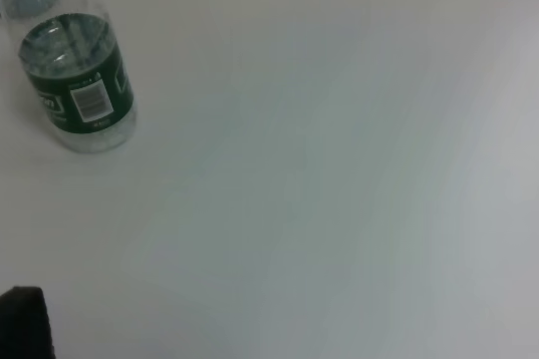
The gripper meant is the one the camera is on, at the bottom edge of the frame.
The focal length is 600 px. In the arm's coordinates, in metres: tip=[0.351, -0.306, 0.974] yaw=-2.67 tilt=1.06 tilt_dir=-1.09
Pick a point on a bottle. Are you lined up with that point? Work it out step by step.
Bottle: pixel (71, 75)
Going straight down, the gripper lands: below the image
Offset right in the image ≈ -0.125 m
Offset up in the image ≈ 0.213 m
Image right, in the arm's axes = (cos(yaw), sin(yaw)) = (cos(-2.67), sin(-2.67)) = (-0.891, -0.454)
Image up, in the arm's axes = (-sin(yaw), cos(yaw)) = (0.454, -0.891)
Move = offset right × image right + offset up × image up = -0.125 × (-0.891, -0.454) + 0.213 × (0.454, -0.891) = (0.208, -0.133) m
Target = tip + move = (0.351, -0.306) + (0.208, -0.133) = (0.559, -0.439) m
Length of the move = √(0.208² + (-0.133)²) = 0.247 m
Lined up (within 0.02 m)? 0.247 ≥ 0.02, so no
